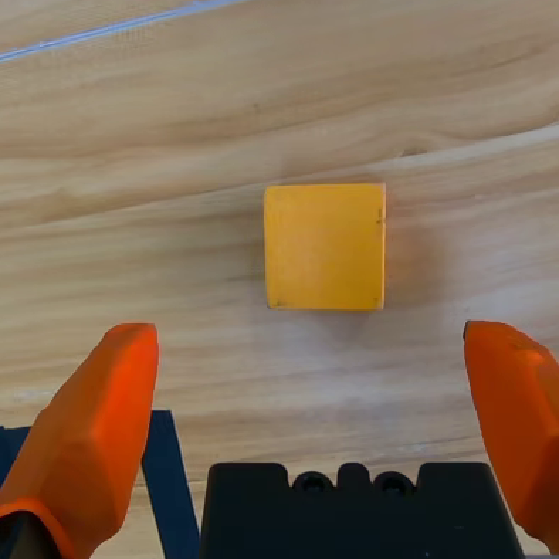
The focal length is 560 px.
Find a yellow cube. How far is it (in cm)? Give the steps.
Pixel: (325, 227)
Opposite edges: (324, 185), (324, 308)
Size in the image = 308 - 185 = 123 px
Actual size ~ 3.9 cm
Depth = focal length * actual size / size in the image = 560 * 3.9 / 123 = 17.8 cm
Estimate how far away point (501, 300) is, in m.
0.211
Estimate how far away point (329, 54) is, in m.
0.200
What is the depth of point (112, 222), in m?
0.226
